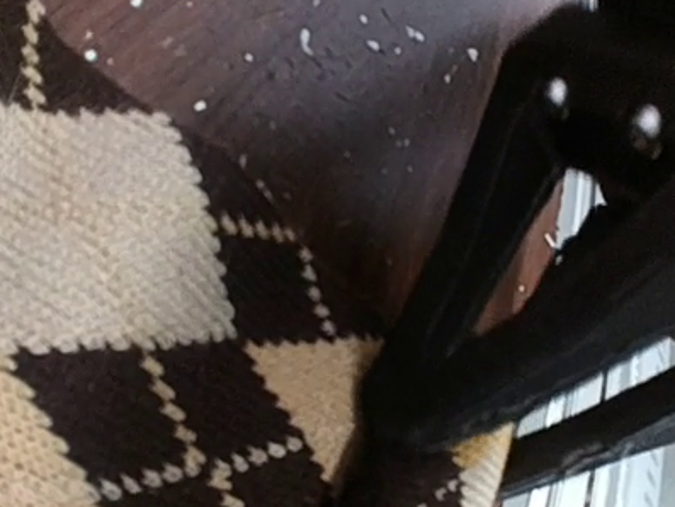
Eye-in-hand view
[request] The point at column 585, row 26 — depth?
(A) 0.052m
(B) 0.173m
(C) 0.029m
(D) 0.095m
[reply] D
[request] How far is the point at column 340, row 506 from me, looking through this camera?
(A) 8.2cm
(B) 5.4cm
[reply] A
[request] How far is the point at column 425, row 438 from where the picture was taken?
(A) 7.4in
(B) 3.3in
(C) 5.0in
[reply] B
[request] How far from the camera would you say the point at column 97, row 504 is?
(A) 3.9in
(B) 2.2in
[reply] B
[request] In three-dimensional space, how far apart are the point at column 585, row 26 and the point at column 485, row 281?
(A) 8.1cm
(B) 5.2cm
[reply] B
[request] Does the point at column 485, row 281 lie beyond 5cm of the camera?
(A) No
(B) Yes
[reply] B
